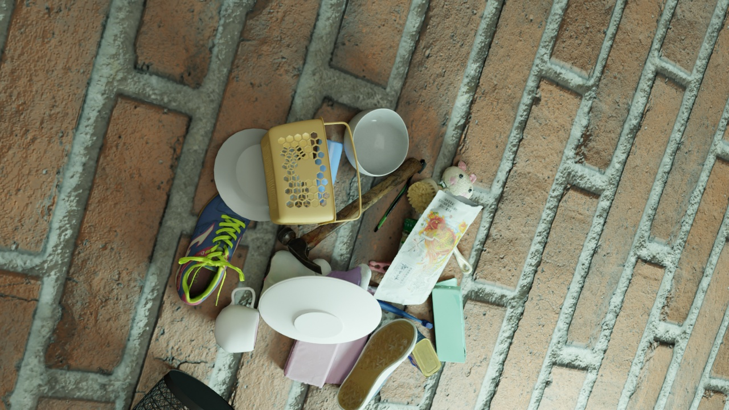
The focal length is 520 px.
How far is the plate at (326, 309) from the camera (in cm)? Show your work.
Opposite edges: (257, 306), (381, 314)
True span across the line of sight ≈ 23.0 cm
Span in the image = √((381 − 257)² + (314 − 306)²) = 124 px
Depth = focal length × true span / span in the image = 520 × 23.0 / 124 = 96.5 cm
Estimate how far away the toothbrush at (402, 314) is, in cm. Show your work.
Opposite edges: (379, 304), (432, 325)
True span across the line of sight ≈ 12.7 cm
Span in the image = √((432 − 379)² + (325 − 304)²) = 57 px
Depth = focal length × true span / span in the image = 520 × 12.7 / 57 = 115.9 cm
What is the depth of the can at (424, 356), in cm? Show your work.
Opposite edges: (417, 329), (428, 377)
True span across the line of sight ≈ 11.0 cm
Span in the image = √((428 − 417)² + (377 − 329)²) = 49 px
Depth = focal length × true span / span in the image = 520 × 11.0 / 49 = 116.7 cm
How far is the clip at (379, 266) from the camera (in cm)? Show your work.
Opposite edges: (367, 263), (390, 265)
True span across the line of sight ≈ 4.9 cm
Span in the image = √((390 − 367)² + (265 − 263)²) = 23 px
Depth = focal length × true span / span in the image = 520 × 4.9 / 23 = 110.8 cm
